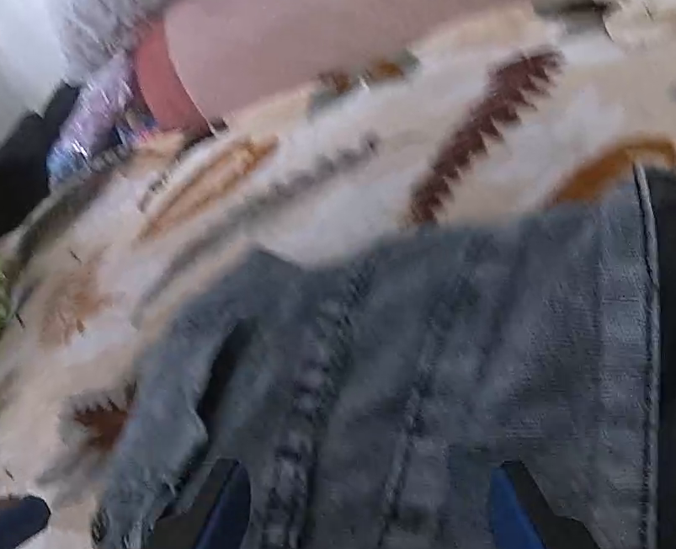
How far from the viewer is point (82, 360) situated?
0.400 meters

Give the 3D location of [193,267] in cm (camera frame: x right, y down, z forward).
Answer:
(-11.5, -0.7, 40.0)

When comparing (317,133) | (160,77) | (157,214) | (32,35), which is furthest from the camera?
(32,35)

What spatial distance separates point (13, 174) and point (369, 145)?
0.667m

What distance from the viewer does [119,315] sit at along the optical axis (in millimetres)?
417

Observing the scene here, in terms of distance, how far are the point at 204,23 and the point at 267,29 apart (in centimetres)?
8.7

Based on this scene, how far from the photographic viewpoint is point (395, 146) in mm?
372

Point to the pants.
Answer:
(441,414)

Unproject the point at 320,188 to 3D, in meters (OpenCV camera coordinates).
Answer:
(-0.013, -0.064, 0.383)

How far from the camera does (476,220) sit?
0.278 meters

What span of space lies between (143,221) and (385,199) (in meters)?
0.320

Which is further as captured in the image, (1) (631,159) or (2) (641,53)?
(2) (641,53)

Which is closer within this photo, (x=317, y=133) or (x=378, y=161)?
(x=378, y=161)

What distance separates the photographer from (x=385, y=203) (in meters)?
0.329

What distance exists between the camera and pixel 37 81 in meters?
0.930

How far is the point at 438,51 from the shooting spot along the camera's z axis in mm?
452

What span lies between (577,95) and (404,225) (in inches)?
6.11

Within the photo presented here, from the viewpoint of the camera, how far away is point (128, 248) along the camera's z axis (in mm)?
504
